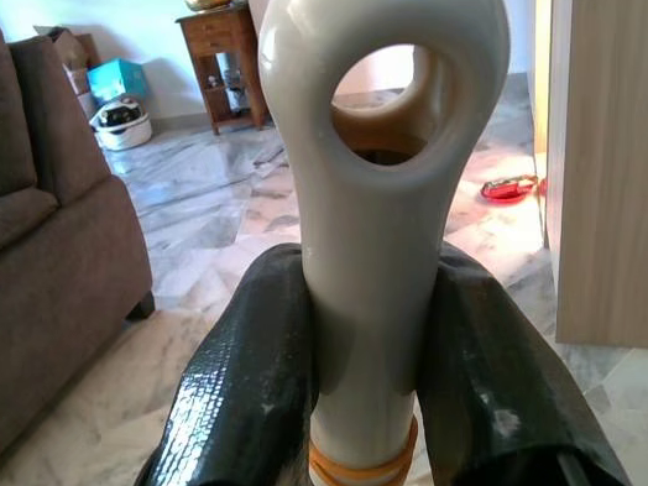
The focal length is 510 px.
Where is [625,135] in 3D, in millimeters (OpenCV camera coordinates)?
(507, -181, 837)

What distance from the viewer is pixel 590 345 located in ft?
3.576

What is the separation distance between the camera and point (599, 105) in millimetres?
829

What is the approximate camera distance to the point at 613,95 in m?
0.814

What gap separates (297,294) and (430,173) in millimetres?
27

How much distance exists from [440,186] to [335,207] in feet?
0.048

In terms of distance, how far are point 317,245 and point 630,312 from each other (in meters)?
1.137

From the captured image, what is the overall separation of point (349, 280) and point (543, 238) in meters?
1.530

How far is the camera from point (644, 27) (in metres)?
0.754

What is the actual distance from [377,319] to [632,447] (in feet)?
3.343

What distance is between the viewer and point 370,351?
3.14 inches

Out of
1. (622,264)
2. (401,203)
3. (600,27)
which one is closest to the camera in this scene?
(401,203)

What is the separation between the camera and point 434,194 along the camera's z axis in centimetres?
6.7

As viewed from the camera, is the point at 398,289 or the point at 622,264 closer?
the point at 398,289

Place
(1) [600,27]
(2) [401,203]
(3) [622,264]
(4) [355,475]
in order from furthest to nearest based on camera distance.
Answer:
1. (3) [622,264]
2. (1) [600,27]
3. (4) [355,475]
4. (2) [401,203]

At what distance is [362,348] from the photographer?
0.260ft

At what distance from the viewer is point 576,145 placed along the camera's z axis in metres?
0.874

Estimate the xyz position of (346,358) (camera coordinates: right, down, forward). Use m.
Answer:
(0.004, 0.018, 0.081)

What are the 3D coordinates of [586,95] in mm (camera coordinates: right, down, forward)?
(438, -245, 828)

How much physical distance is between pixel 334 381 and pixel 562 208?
3.211 feet

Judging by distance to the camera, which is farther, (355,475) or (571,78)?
(571,78)

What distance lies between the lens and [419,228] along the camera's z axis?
0.228 feet
